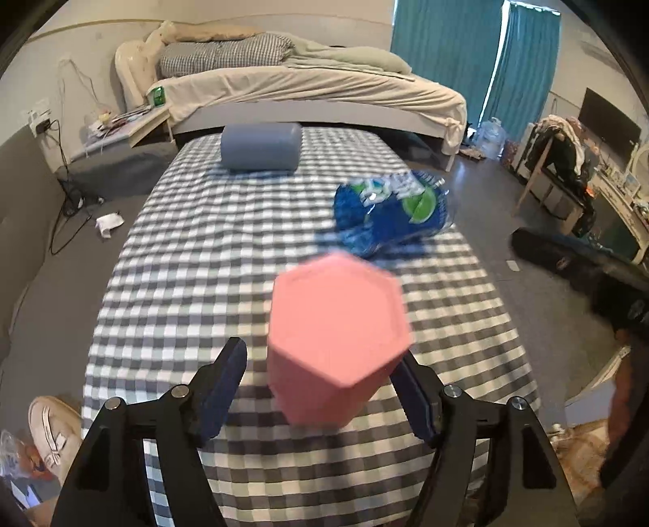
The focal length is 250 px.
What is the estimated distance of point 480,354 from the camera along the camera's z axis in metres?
0.17

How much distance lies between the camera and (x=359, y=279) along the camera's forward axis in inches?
3.64

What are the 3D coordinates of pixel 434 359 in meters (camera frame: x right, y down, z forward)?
(0.091, 0.063, 0.169)

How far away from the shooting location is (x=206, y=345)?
16.6 centimetres

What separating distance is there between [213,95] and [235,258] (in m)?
1.37

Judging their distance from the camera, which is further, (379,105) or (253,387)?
(379,105)

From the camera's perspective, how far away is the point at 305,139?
0.41m

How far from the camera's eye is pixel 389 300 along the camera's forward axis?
0.289ft

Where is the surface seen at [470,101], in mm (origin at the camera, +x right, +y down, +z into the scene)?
(2093, -2370, 2237)

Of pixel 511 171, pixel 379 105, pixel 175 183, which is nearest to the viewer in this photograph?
pixel 175 183

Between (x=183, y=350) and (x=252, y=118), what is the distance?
1.39m

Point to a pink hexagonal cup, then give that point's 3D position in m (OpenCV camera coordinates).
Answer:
(339, 337), at (0.008, 0.019, 0.079)

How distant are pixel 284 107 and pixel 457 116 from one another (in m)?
1.09

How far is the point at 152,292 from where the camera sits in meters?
0.19

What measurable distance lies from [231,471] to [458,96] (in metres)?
1.86

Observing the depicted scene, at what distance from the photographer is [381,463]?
12.1 centimetres

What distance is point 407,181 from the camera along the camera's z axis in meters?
0.20

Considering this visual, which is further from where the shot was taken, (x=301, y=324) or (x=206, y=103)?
(x=206, y=103)
